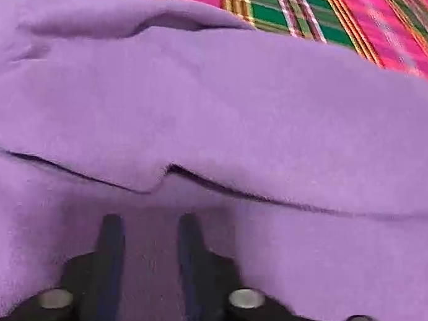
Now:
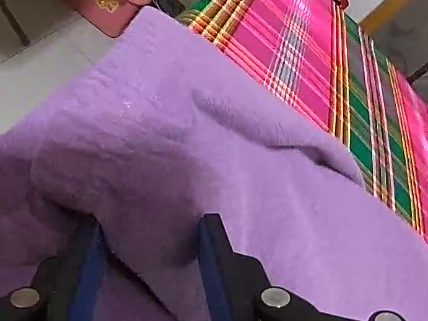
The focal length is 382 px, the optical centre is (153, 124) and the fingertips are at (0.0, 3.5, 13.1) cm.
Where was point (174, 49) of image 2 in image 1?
[13, 6]
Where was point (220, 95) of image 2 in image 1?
[60, 16]
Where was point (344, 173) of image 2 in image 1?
[223, 26]
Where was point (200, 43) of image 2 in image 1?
out of view
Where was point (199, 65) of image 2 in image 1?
[41, 5]
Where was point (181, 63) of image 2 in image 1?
[22, 10]
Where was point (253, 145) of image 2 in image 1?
[106, 41]
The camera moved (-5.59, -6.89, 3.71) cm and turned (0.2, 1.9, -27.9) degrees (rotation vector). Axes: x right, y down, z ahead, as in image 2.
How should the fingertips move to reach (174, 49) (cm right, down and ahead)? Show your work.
In image 1: (13, 6)
Lens distortion: significant, but it mostly cancels in the depth
Without the rotation = (13, 6) rotated by (-0.2, -1.9, 27.9) degrees = (71, -49)
Disparity in x = 71 - 174 = -103 px
Pixels from centre = 71 - 153 = -82 px
Depth = (focal length × move right - pixels from centre × move ahead) / disparity = (382 × (-5.59) - (-82) × 3.71) / (-103) = (-2135.38 - (-304.22)) / (-103) = -1831.16 / (-103) = 17.8 cm
Right of the camera = (x - centre x) × depth / focal length = (174 - 153) × 17.8 / 382 = 1.0 cm
Down from the camera = (y - centre y) × depth / focal length = (49 - 124) × 17.8 / 382 = -3.5 cm
From the fingertips = (right, down, depth) - fingertips = (1.0, -3.5, 17.8) - (0.0, 3.5, 13.1) = (1.0, -7.0, 4.7) cm
Between the fingers? no
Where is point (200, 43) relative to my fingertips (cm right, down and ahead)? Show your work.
In image 1: out of view, so can't triangulate
Depth ≈ 18.4 cm
Right of the camera = (x - centre x) × depth / focal length = (200 - 153) × 18.4 / 382 = 2.3 cm
Down from the camera = (y - centre y) × depth / focal length = (43 - 124) × 18.4 / 382 = -3.9 cm
From the fingertips = (right, down, depth) - fingertips = (2.3, -3.9, 18.4) - (0.0, 3.5, 13.1) = (2.3, -7.4, 5.3) cm
Between the fingers? no
